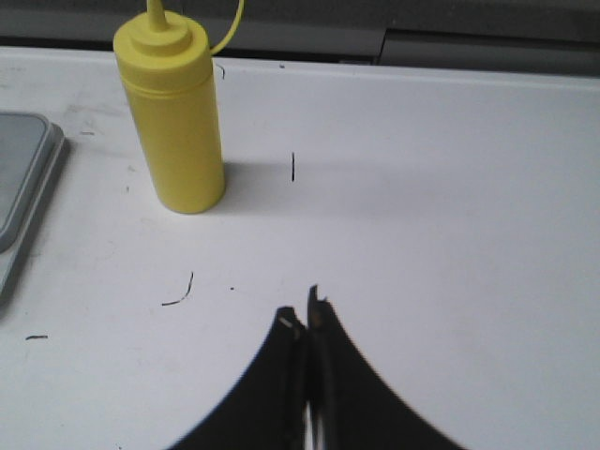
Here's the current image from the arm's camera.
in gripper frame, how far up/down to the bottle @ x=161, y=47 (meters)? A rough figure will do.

Shift 0.07m up.

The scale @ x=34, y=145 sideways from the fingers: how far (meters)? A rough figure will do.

0.23m left, approximately.

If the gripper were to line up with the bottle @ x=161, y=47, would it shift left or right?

Left, judging by the image.

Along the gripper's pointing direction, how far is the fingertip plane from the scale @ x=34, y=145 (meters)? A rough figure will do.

Still 0.30m.

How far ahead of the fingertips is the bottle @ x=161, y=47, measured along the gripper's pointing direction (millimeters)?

The bottle @ x=161, y=47 is 203mm ahead.

